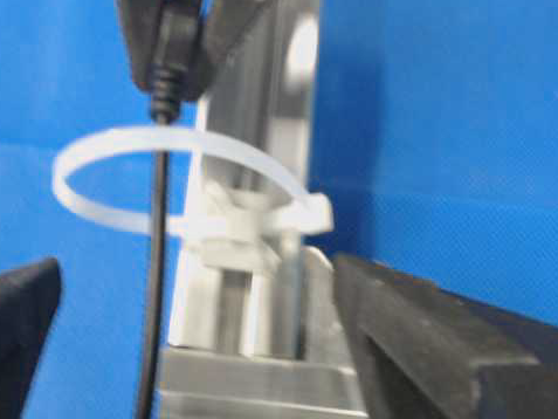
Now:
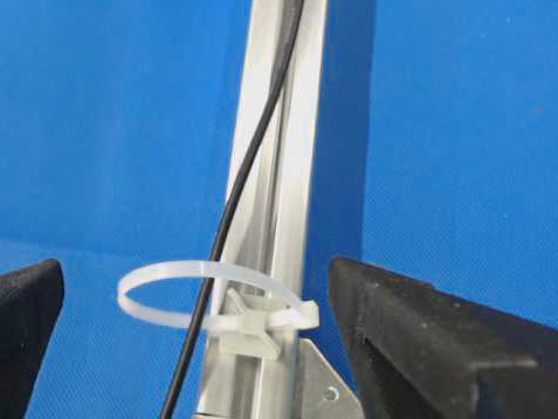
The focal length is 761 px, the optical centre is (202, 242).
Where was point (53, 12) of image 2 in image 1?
out of view
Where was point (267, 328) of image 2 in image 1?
[261, 232]
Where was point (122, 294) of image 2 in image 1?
[59, 181]
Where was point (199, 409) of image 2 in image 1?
[173, 340]
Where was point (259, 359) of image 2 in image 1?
[250, 274]
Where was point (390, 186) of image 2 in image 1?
[413, 60]
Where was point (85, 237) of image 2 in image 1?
[27, 126]
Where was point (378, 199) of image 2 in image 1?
[398, 76]
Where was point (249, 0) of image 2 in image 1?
out of view
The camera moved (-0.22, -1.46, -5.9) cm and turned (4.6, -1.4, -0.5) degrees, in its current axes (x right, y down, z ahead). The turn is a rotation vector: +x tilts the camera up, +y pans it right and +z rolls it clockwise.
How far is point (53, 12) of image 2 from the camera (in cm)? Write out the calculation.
In image 1: out of view, so can't triangulate
Depth ≈ 33.1 cm
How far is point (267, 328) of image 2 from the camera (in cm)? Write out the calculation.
In image 1: (261, 232)
Lens distortion: small
Corrected for the turn = (261, 232) rotated by (-4.6, 1.4, 0.5) degrees = (280, 294)
Disparity in y = 294 - 328 = -34 px
Pixels from centre = 294 - 242 = 52 px
Depth = (focal length * move down - pixels from centre * move ahead) / disparity = (761 * (-1.46) - 52 * (-5.9)) / (-34) = (-1111.06 - (-306.8)) / (-34) = -804.26 / (-34) = 23.7 cm
